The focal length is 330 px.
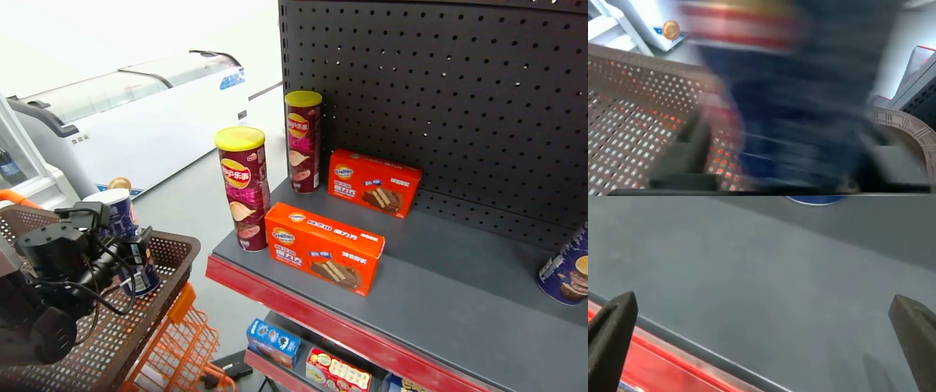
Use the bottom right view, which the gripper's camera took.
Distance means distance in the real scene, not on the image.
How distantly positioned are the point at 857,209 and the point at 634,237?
53.5 cm

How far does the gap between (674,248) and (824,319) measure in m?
0.35

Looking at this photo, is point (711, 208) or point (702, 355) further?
point (711, 208)

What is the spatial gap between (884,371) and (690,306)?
0.34 m

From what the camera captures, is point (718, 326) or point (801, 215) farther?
point (801, 215)

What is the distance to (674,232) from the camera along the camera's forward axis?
0.74 metres

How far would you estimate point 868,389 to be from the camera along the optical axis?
1.606 feet

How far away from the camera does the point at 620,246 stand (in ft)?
2.29

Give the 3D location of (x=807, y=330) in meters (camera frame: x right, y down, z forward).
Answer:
(0.077, 0.063, 0.564)

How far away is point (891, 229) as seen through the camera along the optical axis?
787 mm

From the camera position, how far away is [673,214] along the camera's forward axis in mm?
791

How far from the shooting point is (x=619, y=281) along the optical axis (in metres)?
0.62

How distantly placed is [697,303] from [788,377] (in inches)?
8.43

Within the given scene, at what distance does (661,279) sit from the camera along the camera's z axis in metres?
0.64

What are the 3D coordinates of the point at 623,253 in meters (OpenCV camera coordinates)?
(-0.290, -0.086, 0.683)

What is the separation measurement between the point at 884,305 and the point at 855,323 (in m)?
0.06

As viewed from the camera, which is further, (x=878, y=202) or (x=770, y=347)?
(x=878, y=202)

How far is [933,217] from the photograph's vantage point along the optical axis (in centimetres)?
82.8

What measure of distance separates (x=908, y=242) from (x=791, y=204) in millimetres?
284

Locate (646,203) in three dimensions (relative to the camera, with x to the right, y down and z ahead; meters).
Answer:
(-0.289, -0.225, 0.822)

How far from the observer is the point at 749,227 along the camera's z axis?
2.527 feet
